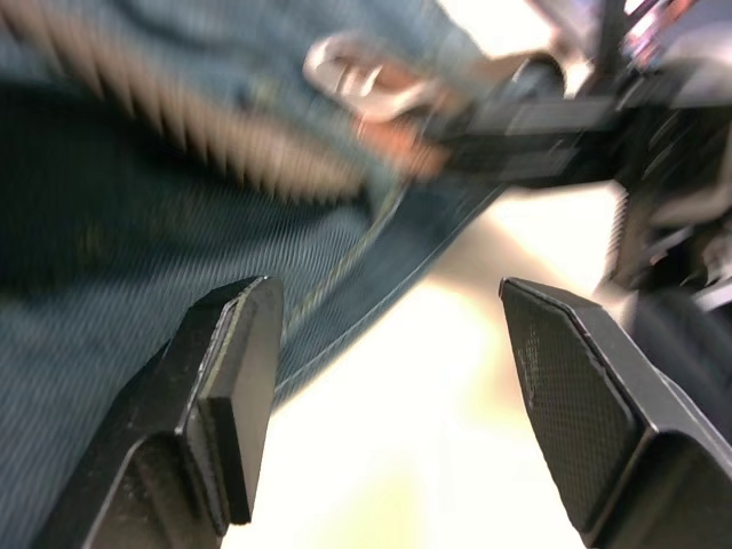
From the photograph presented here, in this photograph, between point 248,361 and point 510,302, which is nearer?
point 248,361

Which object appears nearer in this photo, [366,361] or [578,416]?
[578,416]

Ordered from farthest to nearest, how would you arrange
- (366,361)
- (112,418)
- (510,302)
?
1. (366,361)
2. (510,302)
3. (112,418)

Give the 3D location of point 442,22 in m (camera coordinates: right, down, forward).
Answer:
(0.055, -0.175, 0.314)

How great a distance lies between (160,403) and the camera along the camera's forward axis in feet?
0.180

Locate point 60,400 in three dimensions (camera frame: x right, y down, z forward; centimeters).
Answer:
(-5.0, 2.1, 7.4)

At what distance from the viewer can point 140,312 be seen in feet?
0.288

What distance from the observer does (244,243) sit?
11.2cm

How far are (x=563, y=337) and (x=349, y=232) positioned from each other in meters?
0.086

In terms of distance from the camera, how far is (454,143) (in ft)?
0.467

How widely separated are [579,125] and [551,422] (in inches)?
4.21

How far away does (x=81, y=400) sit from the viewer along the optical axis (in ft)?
0.247

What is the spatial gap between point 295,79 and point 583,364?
14.6cm

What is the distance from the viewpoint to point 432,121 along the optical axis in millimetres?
154

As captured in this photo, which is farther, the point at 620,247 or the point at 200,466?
the point at 620,247

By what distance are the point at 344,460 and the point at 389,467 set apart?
0.044 feet

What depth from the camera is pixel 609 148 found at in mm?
151

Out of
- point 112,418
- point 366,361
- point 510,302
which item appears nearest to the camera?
point 112,418

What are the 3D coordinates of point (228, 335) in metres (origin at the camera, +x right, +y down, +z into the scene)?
(-0.020, 0.009, 0.065)

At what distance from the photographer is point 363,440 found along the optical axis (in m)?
0.116

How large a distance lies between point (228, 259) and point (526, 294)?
0.067m

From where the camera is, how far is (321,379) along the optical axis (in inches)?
4.60

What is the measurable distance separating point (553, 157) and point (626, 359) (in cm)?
10.4
